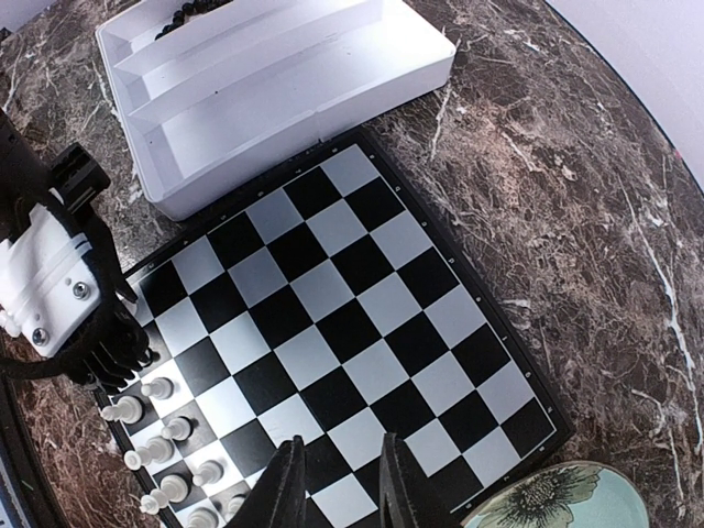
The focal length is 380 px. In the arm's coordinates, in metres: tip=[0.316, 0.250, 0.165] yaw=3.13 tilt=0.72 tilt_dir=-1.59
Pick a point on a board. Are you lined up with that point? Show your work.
Board: pixel (319, 314)
Where the gripper would land if it went straight down: (343, 406)
Offset right in the picture ≈ -0.015 m
Offset up in the picture ≈ 0.059 m
Picture right, in the arm's axes = (cos(yaw), sin(yaw)) = (cos(3.13), sin(3.13)) = (-1.000, 0.012)
Picture up, in the arm's axes = (-sin(yaw), cos(yaw)) = (-0.012, -1.000)
Move = offset right * picture right + offset up * picture up = -0.015 * (-1.000, 0.012) + 0.059 * (-0.012, -1.000) = (0.014, -0.059) m
Target = tip + move = (0.316, 0.250) + (0.014, -0.059) = (0.330, 0.191) m
Length of the move = sqrt(0.014^2 + (-0.059)^2) = 0.061 m
Lined up (within 0.02 m)? 0.061 >= 0.02, so no
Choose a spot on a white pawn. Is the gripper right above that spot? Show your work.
White pawn: pixel (128, 409)
Where the gripper would land if it went straight down: (343, 406)
Offset right in the picture ≈ -0.145 m
Offset up in the picture ≈ -0.011 m
Picture right, in the arm's axes = (cos(yaw), sin(yaw)) = (cos(3.13), sin(3.13)) = (-1.000, 0.012)
Picture up, in the arm's axes = (-sin(yaw), cos(yaw)) = (-0.012, -1.000)
Move = offset right * picture right + offset up * picture up = -0.145 * (-1.000, 0.012) + (-0.011) * (-0.012, -1.000) = (0.145, 0.009) m
Target = tip + move = (0.316, 0.250) + (0.145, 0.009) = (0.461, 0.259) m
Length of the move = sqrt(0.145^2 + 0.009^2) = 0.145 m
Lined up (within 0.02 m)? 0.145 >= 0.02, so no
